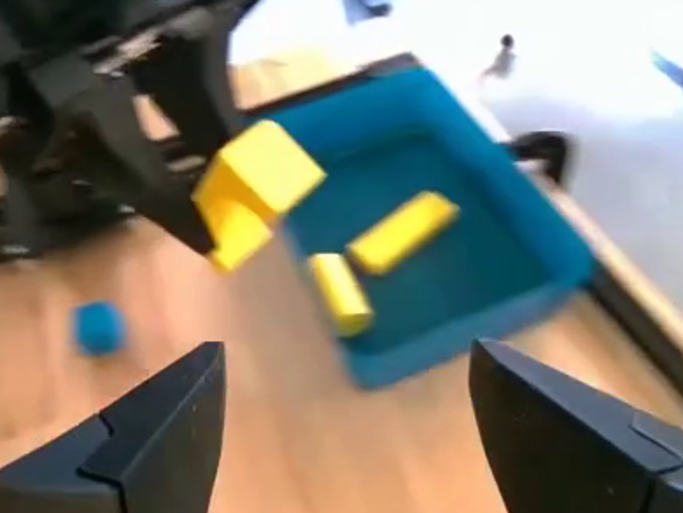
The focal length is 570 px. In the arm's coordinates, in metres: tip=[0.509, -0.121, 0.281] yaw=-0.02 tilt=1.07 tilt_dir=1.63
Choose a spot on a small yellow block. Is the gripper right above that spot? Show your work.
Small yellow block: pixel (422, 214)
Going straight down, the gripper lands: below the image
Offset right in the image ~ 0.057 m
Offset up in the image ~ 0.287 m
Image right, in the arm's axes = (cos(yaw), sin(yaw)) = (cos(-0.02), sin(-0.02)) = (1.000, -0.020)
Image up, in the arm's axes = (-sin(yaw), cos(yaw)) = (0.020, 1.000)
Move = offset right * image right + offset up * image up = 0.057 * (1.000, -0.020) + 0.287 * (0.020, 1.000) = (0.063, 0.286) m
Goal = tip + move = (0.509, -0.121) + (0.063, 0.286) = (0.572, 0.165) m
Distance to move = sqrt(0.063**2 + 0.286**2) = 0.293 m
Lined up (within 0.02 m)? 0.293 >= 0.02, so no
